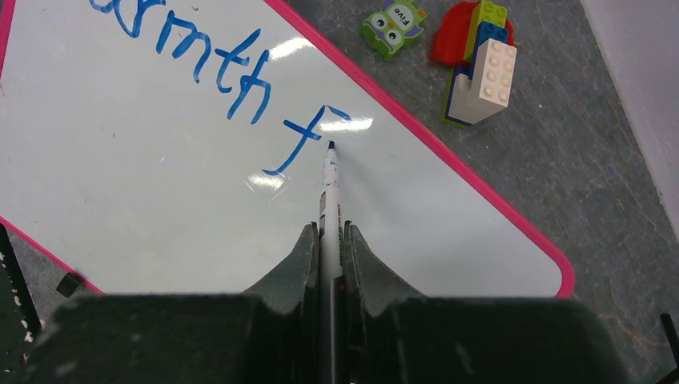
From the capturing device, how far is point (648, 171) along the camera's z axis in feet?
1.49

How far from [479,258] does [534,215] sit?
269 millimetres

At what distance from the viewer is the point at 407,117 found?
171 mm

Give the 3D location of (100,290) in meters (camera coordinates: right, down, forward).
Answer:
(-0.199, 0.082, 0.288)

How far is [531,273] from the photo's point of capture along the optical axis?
190mm

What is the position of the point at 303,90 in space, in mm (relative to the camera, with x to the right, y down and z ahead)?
(-17, -53, 177)

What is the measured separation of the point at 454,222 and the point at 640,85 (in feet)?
1.49

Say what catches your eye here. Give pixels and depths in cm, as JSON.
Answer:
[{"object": "marker", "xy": [330, 184], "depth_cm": 15.4}]

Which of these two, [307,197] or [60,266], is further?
[60,266]

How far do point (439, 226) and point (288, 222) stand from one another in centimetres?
8.9

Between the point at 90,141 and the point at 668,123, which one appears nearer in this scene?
the point at 90,141

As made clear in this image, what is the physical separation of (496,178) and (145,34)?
0.37m

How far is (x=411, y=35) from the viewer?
380 millimetres

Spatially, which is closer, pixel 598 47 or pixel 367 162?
pixel 367 162

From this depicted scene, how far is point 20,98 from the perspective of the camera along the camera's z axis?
222 mm

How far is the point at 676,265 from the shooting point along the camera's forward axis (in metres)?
0.45

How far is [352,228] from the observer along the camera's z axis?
132mm

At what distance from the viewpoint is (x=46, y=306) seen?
0.30 metres
